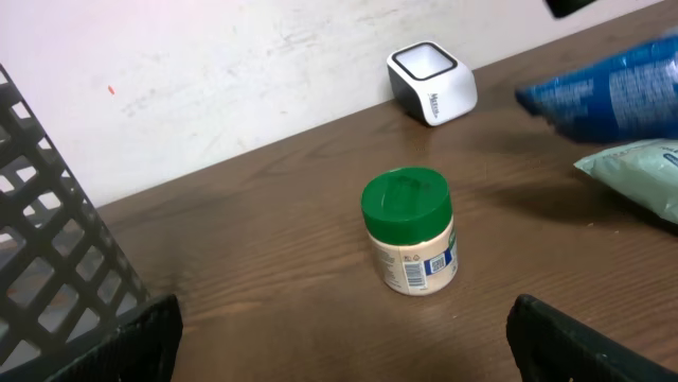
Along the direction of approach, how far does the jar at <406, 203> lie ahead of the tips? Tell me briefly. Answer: Around 14.7 cm to go.
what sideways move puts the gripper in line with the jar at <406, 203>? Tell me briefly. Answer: Looks like 4.7 cm to the right.
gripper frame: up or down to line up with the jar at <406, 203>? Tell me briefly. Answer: You'd move down.
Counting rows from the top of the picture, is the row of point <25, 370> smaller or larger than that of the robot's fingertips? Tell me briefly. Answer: The row number is larger for point <25, 370>.
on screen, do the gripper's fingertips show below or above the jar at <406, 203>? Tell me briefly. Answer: The gripper's fingertips appear below the jar at <406, 203> in the 2D image.
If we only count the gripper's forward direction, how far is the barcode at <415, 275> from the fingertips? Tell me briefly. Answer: Around 13.6 cm forward.
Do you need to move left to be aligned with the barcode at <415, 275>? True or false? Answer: False
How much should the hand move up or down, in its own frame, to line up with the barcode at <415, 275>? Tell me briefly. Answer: The gripper should go 10.0 cm down.
